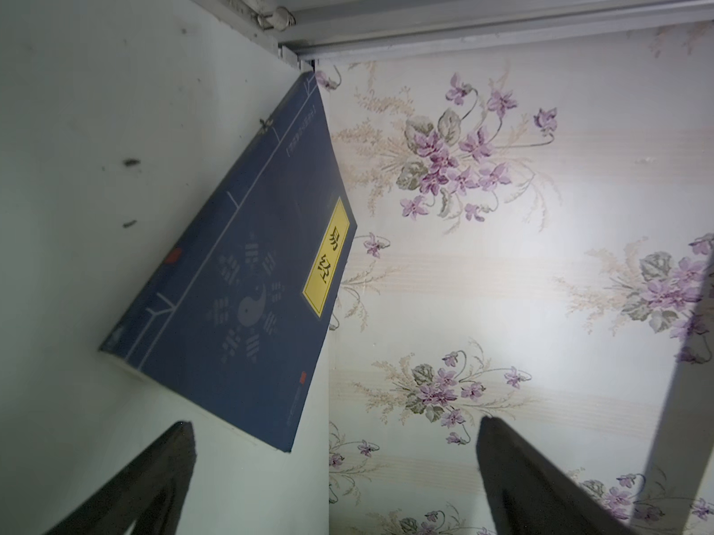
what is distance of the surface at column 544, row 235 to the camera
Measure in centimetres.
Answer: 28.3
What's the depth of the surface at column 445, row 52 in this frame in centimetres?
Answer: 25.0
Can you see whether the surface at column 574, row 253 or the surface at column 281, row 497 is farther from the camera?
Answer: surface at column 574, row 253
Give me the range from the camera to the surface at column 481, row 121. Measure in centimetres.
Answer: 26.2
